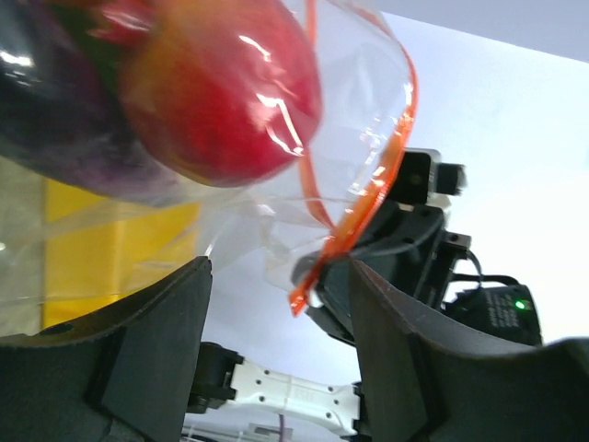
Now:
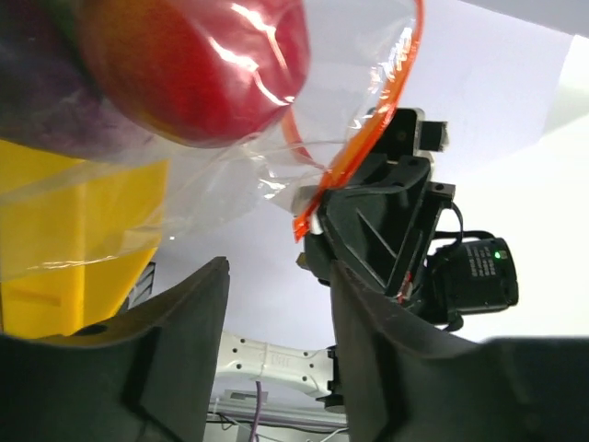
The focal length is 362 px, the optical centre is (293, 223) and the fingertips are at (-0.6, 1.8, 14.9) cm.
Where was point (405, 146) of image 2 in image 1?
[418, 192]
